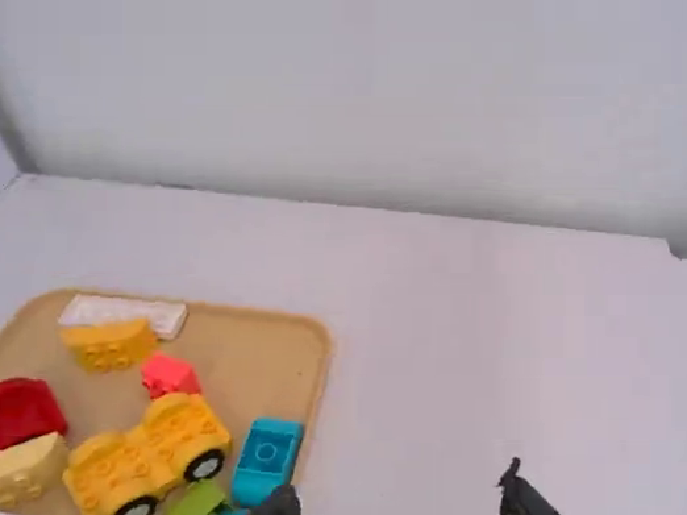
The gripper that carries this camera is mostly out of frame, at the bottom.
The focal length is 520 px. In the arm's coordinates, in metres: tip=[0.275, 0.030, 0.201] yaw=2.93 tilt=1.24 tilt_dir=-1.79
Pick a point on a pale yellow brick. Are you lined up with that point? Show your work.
Pale yellow brick: pixel (17, 472)
Where the gripper would land if it went straight down: below the picture
Error right in the picture ≈ -0.233 m
Error up in the picture ≈ 0.114 m
Picture right, in the arm's axes = (cos(yaw), sin(yaw)) = (cos(2.93), sin(2.93)) = (-0.978, 0.210)
Picture up, in the arm's axes = (-sin(yaw), cos(yaw)) = (-0.210, -0.978)
Move = error right × picture right + error up × picture up = -0.233 × (-0.978, 0.210) + 0.114 × (-0.210, -0.978) = (0.204, -0.160) m
New position = tip + move = (0.275, 0.030) + (0.204, -0.160) = (0.479, -0.130) m
Length of the move = √(0.204² + (-0.160)²) = 0.259 m
Lined up (within 0.02 m)? 0.259 ≥ 0.02, so no
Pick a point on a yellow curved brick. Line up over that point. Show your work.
Yellow curved brick: pixel (109, 345)
Where the gripper would land if it went straight down: below the picture
Error right in the picture ≈ -0.215 m
Error up in the picture ≈ 0.217 m
Picture right, in the arm's axes = (cos(yaw), sin(yaw)) = (cos(2.93), sin(2.93)) = (-0.978, 0.210)
Picture up, in the arm's axes = (-sin(yaw), cos(yaw)) = (-0.210, -0.978)
Move = error right × picture right + error up × picture up = -0.215 × (-0.978, 0.210) + 0.217 × (-0.210, -0.978) = (0.165, -0.257) m
New position = tip + move = (0.275, 0.030) + (0.165, -0.257) = (0.440, -0.227) m
Length of the move = √(0.165² + (-0.257)²) = 0.305 m
Already lined up (within 0.02 m)? 0.305 ≥ 0.02, so no
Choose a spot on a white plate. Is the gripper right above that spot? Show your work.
White plate: pixel (123, 312)
Where the gripper would land if it went straight down: below the picture
Error right in the picture ≈ -0.228 m
Error up in the picture ≈ 0.264 m
Picture right, in the arm's axes = (cos(yaw), sin(yaw)) = (cos(2.93), sin(2.93)) = (-0.978, 0.210)
Picture up, in the arm's axes = (-sin(yaw), cos(yaw)) = (-0.210, -0.978)
Move = error right × picture right + error up × picture up = -0.228 × (-0.978, 0.210) + 0.264 × (-0.210, -0.978) = (0.168, -0.306) m
New position = tip + move = (0.275, 0.030) + (0.168, -0.306) = (0.443, -0.276) m
Length of the move = √(0.168² + (-0.306)²) = 0.349 m
Lined up (within 0.02 m)? 0.349 ≥ 0.02, so no
